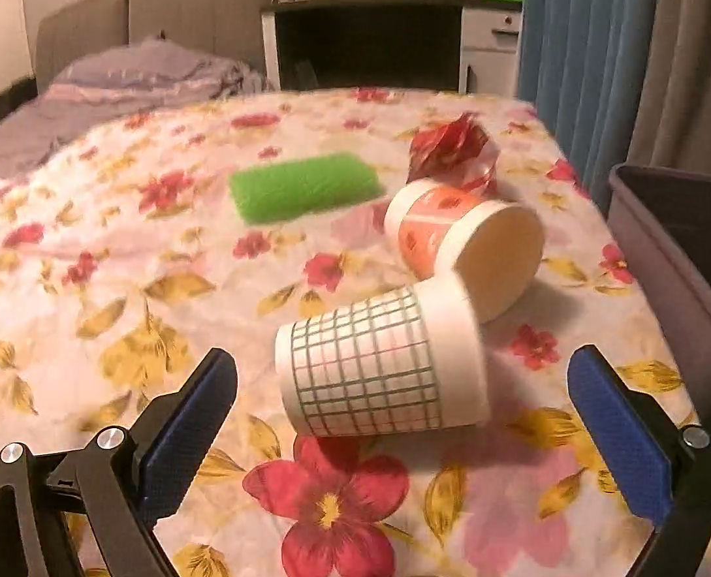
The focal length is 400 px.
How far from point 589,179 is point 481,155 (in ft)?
1.344

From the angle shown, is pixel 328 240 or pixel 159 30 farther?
pixel 159 30

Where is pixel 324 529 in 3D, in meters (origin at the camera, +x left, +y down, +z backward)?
(0.015, 0.099, -0.144)

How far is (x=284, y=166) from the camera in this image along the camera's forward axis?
33.4cm

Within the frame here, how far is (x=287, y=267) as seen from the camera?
0.270 m

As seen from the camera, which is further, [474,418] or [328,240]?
[328,240]

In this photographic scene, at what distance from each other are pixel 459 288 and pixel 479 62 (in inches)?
51.84

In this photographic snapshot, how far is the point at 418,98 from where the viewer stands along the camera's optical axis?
1.828 feet

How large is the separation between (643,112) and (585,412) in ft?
1.697

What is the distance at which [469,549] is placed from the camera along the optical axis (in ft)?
0.429

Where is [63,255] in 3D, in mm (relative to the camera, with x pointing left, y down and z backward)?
(272, -21, -300)

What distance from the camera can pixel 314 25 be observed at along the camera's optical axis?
1.380 m

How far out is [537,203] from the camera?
0.314 meters

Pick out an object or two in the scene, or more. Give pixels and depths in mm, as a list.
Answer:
- floral worktop (96,273): 277 mm

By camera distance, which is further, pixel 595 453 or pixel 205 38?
pixel 205 38

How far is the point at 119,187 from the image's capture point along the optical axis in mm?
394

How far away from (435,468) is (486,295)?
0.096 metres

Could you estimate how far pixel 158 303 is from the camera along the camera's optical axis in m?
0.249
